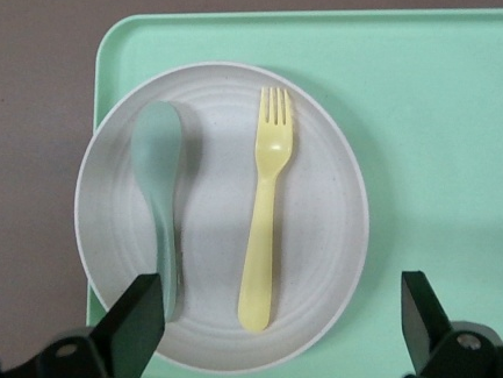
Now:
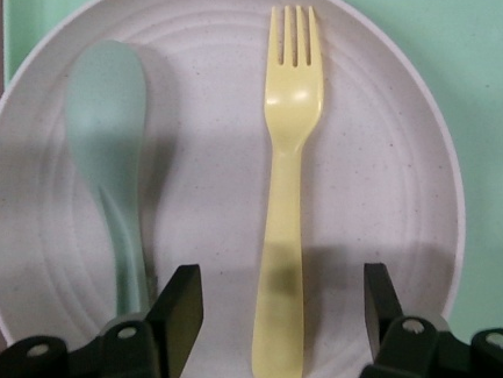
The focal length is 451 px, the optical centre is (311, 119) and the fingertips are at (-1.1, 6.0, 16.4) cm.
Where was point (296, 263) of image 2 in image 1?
[268, 250]
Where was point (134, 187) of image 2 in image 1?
[171, 194]
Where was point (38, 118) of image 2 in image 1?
[114, 145]
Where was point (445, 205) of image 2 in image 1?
[360, 220]
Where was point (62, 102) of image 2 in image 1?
[129, 136]
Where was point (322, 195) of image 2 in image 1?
[289, 208]
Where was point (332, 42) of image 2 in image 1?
[300, 111]
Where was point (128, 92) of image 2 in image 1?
[170, 136]
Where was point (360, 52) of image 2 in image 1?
[316, 120]
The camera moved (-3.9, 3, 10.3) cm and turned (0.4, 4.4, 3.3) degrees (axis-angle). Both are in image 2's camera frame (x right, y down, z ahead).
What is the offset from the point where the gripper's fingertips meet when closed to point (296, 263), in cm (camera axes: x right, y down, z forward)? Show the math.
Same point in image 1: (268, 250)
Lens distortion: small
With the camera's turn undone = (268, 250) rotated by (-0.4, -4.4, -3.3) degrees = (240, 258)
Disparity in x = 240 − 296 = -56 px
Pixels from centre = 240 − 311 = -71 px
Depth = (focal length × move right − pixels from centre × move ahead) ÷ disparity = (451 × (-3.9) − (-71) × 10.3) ÷ (-56) = (-1758.9 − (-731.3)) ÷ (-56) = -1027.6 ÷ (-56) = 18.3 cm
Right of the camera = (x − centre x) × depth ÷ focal length = (296 − 311) × 18.3 ÷ 451 = -0.6 cm
Down from the camera = (y − centre y) × depth ÷ focal length = (263 − 119) × 18.3 ÷ 451 = 5.8 cm
From the fingertips = (right, down, depth) − fingertips = (-0.6, 5.8, 18.3) − (-1.1, 6.0, 16.4) = (0.5, -0.2, 1.9) cm
Between the fingers? no
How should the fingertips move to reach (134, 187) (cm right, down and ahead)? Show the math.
Same point in image 1: (171, 194)
Lens distortion: small
With the camera's turn undone = (171, 194) rotated by (-0.4, -4.4, -3.3) degrees = (137, 209)
Disparity in y = 209 − 187 = 22 px
Pixels from centre = 209 − 119 = 90 px
Depth = (focal length × move down − pixels from centre × move ahead) ÷ disparity = (451 × 3 − 90 × 10.3) ÷ 22 = (1353 − 927) ÷ 22 = 426 ÷ 22 = 19.4 cm
Right of the camera = (x − centre x) × depth ÷ focal length = (134 − 311) × 19.4 ÷ 451 = -7.6 cm
Down from the camera = (y − centre y) × depth ÷ focal length = (187 − 119) × 19.4 ÷ 451 = 2.9 cm
From the fingertips = (right, down, depth) − fingertips = (-7.6, 2.9, 19.4) − (-1.1, 6.0, 16.4) = (-6.5, -3.1, 3.0) cm
Between the fingers? no
